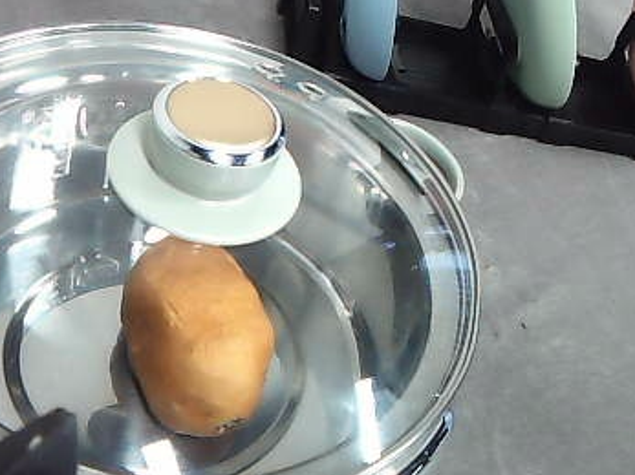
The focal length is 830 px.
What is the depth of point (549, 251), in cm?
60.7
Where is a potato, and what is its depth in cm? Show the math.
Position in the image: (198, 331)
Opposite edges: (157, 244), (236, 425)
Size in the image = √((236 - 157)² + (425 - 244)²) = 197 px
Actual size ≈ 8.5 cm
Distance = focal length × actual size / size in the image = 830 × 8.5 / 197 = 35.8 cm
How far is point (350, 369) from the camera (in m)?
0.42
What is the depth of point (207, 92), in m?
0.29
